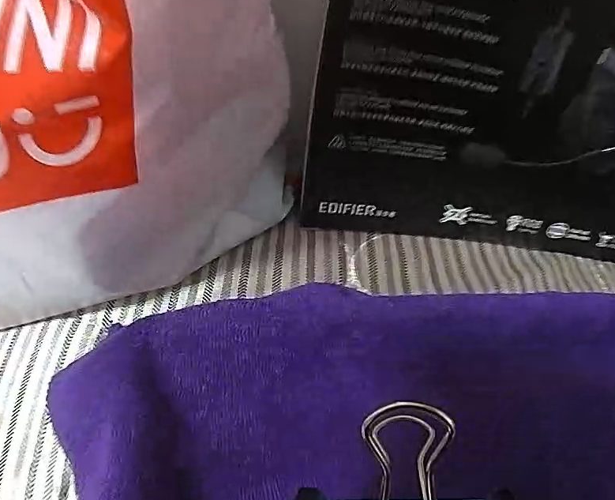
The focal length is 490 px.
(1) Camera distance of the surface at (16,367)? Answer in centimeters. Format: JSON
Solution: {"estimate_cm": 19.0}
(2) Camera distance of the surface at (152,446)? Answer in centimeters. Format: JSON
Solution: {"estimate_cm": 13.6}
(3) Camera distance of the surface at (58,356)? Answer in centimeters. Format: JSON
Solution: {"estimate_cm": 19.5}
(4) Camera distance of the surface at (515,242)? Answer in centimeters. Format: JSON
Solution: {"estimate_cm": 26.1}
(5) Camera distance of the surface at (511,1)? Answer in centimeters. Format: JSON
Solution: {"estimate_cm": 17.3}
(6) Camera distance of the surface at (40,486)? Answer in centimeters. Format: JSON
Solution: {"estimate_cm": 15.0}
